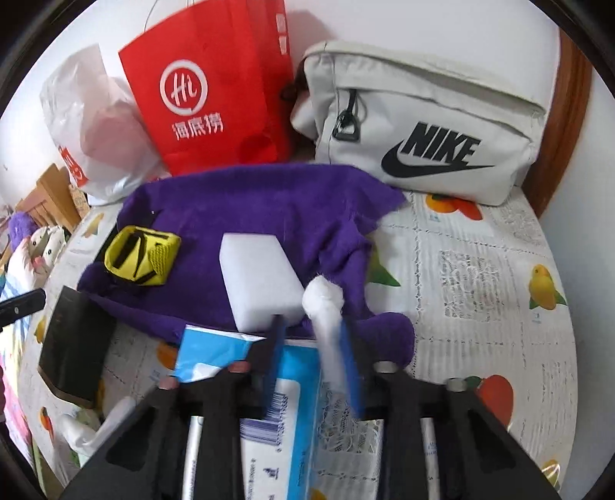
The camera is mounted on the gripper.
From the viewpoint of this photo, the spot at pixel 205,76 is 202 millimeters away.
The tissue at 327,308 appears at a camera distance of 126 millimeters.
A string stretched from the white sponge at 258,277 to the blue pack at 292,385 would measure 78 millimeters.
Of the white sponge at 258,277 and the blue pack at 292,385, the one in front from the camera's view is the blue pack.
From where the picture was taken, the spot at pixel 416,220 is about 250 millimeters away.
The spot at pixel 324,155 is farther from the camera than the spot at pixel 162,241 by 44 millimeters.
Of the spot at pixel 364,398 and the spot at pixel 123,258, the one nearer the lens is the spot at pixel 364,398.
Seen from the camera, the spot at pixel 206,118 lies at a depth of 253 millimeters.
